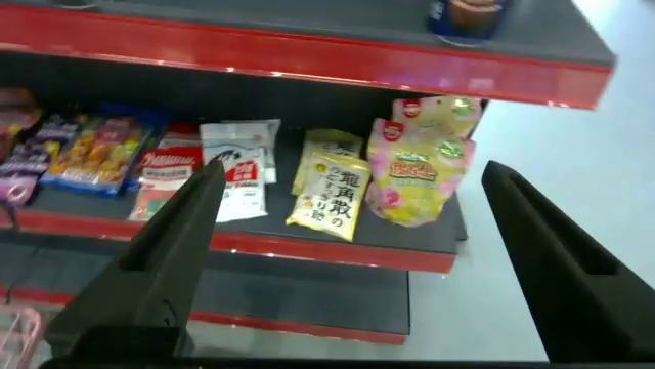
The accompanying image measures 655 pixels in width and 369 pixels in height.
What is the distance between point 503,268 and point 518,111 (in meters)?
0.856

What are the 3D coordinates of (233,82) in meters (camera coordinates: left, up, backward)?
(0.205, 0.227, -0.730)

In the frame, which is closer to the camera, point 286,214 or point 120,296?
point 120,296

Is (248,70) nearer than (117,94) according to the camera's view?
Yes

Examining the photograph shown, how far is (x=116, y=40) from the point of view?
1.037 feet

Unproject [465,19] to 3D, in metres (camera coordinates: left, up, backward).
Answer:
(-0.118, 0.143, -0.287)

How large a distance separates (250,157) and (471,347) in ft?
2.854

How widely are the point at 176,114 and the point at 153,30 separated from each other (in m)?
0.552

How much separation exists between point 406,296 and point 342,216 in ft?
1.608

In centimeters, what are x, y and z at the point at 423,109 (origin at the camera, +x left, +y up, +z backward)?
(-17.2, 14.0, -60.6)

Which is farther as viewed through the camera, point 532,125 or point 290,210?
point 532,125

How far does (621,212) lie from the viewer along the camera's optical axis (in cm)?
137.4

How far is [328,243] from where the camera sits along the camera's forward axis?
648 millimetres

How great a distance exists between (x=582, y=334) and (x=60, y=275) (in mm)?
1286

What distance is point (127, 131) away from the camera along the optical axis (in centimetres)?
74.4

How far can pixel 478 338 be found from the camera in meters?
1.031

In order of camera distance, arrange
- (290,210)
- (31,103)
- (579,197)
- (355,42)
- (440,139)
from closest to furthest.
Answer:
(355,42)
(440,139)
(290,210)
(31,103)
(579,197)

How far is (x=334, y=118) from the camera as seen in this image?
0.782 metres

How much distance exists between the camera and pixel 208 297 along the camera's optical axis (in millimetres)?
972

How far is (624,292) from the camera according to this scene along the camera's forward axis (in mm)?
72

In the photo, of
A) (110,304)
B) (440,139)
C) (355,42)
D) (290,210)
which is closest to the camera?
(110,304)

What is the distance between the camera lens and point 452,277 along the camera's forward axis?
1.126 metres

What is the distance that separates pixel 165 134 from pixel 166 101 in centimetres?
8.1
